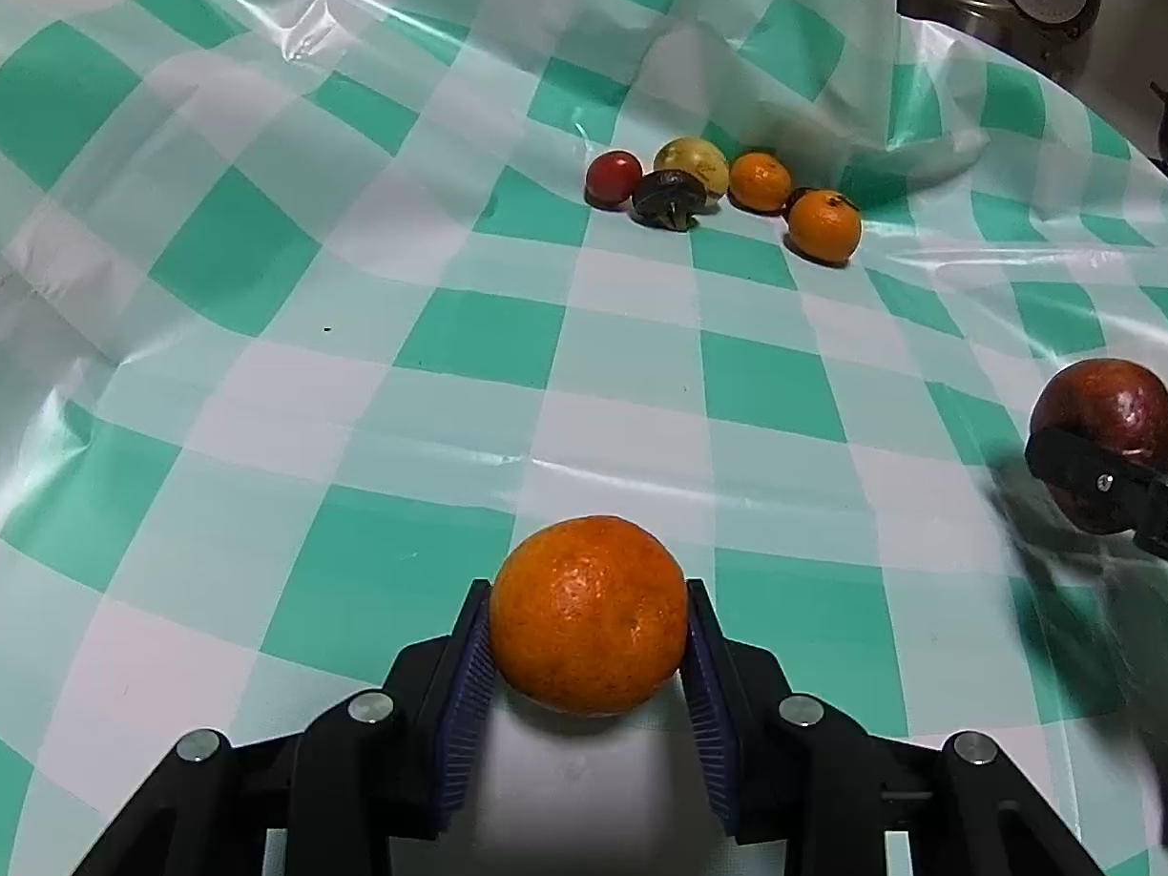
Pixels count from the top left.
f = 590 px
Prompt: Measured side to side, is the orange mandarin near 587,615 larger than 7 cm?
Response: No

Prompt: Range to the yellow-green fruit near 695,165?
Response: About 30.6 cm

Prompt: Which is at less depth: the small red fruit near 613,178 or the green-and-white checked plastic cloth near 300,354?
Response: The green-and-white checked plastic cloth

Prompt: What is the depth value of the orange mandarin near 587,615?
Response: About 9.6 cm

Prompt: I'm wondering how far the small red fruit near 613,178 is from the green-and-white checked plastic cloth near 300,354.
Response: About 19.6 cm

